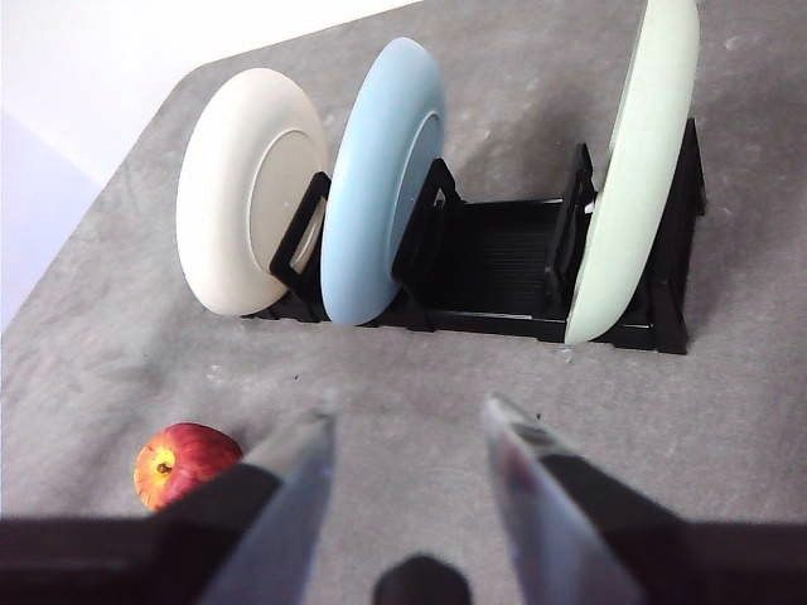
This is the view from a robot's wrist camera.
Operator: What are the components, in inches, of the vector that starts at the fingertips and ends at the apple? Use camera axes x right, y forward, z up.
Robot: (-6.4, 10.8, -3.6)
